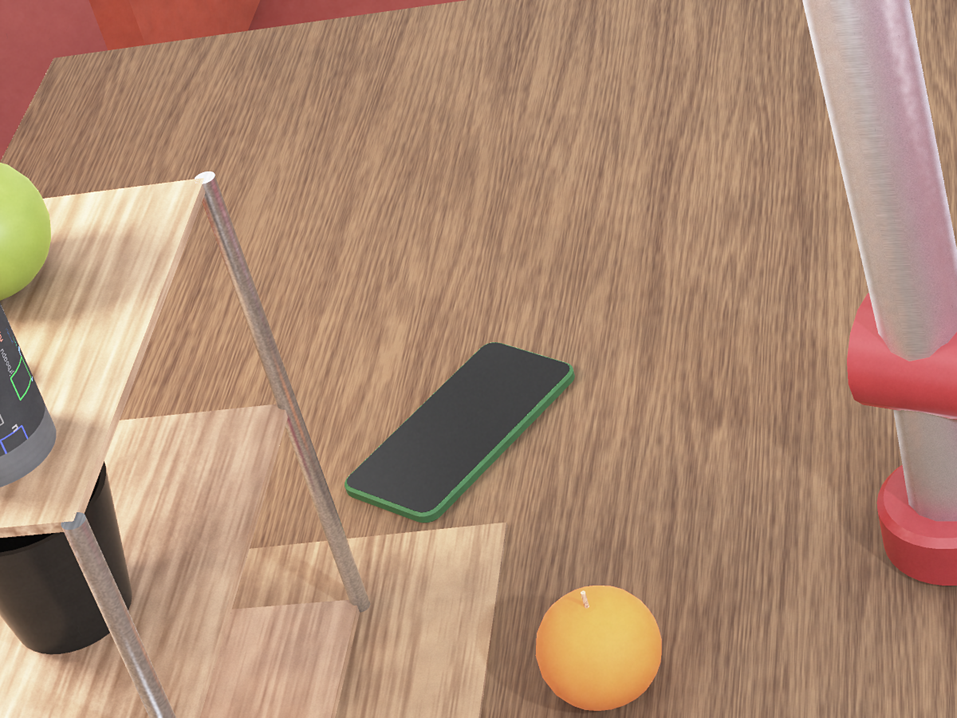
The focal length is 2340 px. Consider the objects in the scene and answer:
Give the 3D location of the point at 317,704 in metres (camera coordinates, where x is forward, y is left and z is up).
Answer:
(1.283, 0.089, -0.190)

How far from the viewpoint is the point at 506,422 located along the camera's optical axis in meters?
1.44

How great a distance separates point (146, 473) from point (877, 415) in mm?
434

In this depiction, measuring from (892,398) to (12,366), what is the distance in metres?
0.46

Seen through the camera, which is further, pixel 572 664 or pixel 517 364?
pixel 517 364

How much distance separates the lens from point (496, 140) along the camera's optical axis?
5.624 feet

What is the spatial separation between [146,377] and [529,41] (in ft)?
1.44

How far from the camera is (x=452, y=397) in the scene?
147.0 cm

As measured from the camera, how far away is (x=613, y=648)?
120.2 centimetres

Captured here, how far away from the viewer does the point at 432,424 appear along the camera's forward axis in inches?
57.25

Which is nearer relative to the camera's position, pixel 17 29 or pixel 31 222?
pixel 31 222

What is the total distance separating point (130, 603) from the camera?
1.15 m

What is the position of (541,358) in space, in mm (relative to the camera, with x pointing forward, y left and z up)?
(1481, -40, 0)

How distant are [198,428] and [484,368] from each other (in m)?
0.28

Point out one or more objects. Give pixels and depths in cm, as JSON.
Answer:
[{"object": "phone", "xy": [458, 431], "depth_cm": 144.2}]

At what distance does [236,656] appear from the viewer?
1.33m

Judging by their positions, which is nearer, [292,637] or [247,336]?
[292,637]

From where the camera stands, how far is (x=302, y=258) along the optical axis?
165.1 cm
